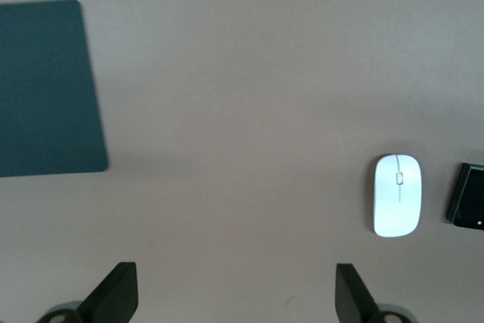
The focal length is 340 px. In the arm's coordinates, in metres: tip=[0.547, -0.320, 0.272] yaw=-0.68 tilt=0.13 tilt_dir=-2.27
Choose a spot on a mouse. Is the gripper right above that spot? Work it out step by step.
Mouse: pixel (397, 195)
Spot straight below the gripper: (249, 156)
Offset right in the picture ≈ 0.181 m
Offset up in the picture ≈ -0.047 m
Picture right, in the arm's axes = (cos(yaw), sin(yaw)) = (cos(-0.68), sin(-0.68)) = (0.778, -0.629)
Picture up, in the arm's axes = (-sin(yaw), cos(yaw)) = (0.629, 0.778)
Move = offset right * picture right + offset up * picture up = 0.181 * (0.778, -0.629) + (-0.047) * (0.629, 0.778) = (0.111, -0.150) m
Target = tip + move = (0.547, -0.320) + (0.111, -0.150) = (0.658, -0.470) m
Distance to move = sqrt(0.111^2 + (-0.150)^2) = 0.187 m
Lined up (within 0.02 m)? 0.187 >= 0.02, so no
